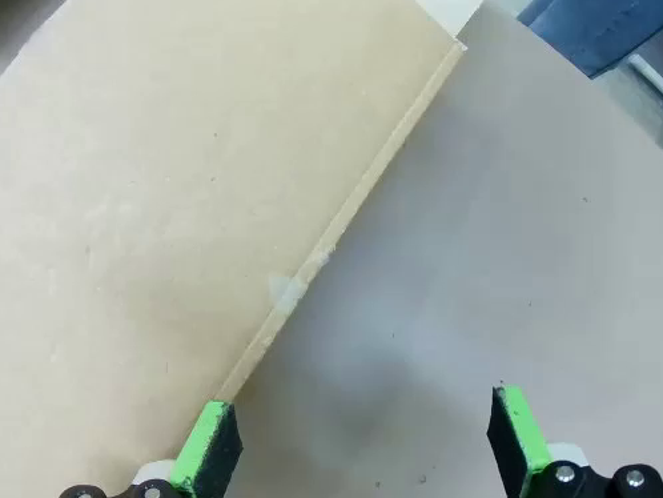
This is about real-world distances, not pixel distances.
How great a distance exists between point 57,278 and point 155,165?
0.04 m

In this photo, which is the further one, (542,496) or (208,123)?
(208,123)

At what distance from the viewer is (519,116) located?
11.78 inches

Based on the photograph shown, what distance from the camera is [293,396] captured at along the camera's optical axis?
0.813 ft

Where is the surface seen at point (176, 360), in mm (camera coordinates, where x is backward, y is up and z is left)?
(-137, -33, 47)

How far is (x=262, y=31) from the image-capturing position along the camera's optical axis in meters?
0.15

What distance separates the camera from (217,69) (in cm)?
14.3

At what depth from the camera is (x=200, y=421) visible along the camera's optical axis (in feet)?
0.43

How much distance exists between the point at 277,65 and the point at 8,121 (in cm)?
8.8

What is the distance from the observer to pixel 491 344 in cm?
26.6

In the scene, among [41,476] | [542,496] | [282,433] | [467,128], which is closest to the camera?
[542,496]

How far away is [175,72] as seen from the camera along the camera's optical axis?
0.14 metres

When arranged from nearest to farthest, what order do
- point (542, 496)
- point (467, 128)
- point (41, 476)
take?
point (542, 496) < point (41, 476) < point (467, 128)

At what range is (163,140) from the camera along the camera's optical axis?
13.7cm

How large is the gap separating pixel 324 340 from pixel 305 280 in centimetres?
10.9

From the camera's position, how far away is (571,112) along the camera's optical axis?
306mm

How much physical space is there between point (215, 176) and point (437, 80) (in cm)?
9.3

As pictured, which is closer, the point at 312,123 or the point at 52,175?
the point at 52,175

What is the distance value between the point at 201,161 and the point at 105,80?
0.04 metres

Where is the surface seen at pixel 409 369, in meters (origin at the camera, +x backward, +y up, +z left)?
(-0.258, -0.066, -0.043)

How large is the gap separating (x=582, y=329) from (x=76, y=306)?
0.915ft

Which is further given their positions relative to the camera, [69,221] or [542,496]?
[69,221]

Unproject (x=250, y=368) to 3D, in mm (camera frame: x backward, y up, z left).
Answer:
(-148, -38, 26)
